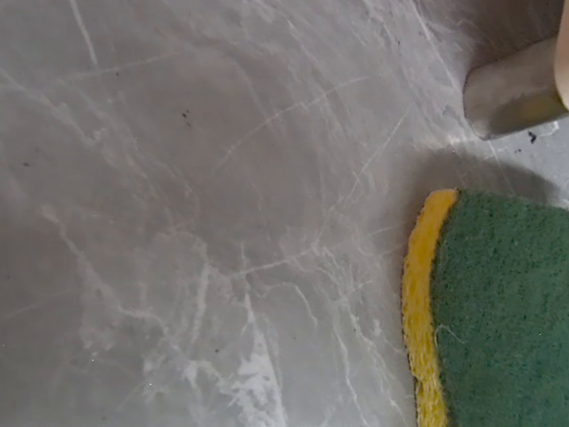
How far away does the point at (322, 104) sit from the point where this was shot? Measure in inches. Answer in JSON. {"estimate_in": 6.7}
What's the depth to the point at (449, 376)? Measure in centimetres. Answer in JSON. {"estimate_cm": 15.5}
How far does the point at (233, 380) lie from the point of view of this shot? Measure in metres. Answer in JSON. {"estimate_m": 0.153}
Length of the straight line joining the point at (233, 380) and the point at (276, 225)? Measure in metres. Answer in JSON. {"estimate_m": 0.044}
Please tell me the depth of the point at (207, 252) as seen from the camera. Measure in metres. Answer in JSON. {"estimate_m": 0.153}
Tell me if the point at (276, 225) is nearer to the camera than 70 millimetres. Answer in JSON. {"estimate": false}
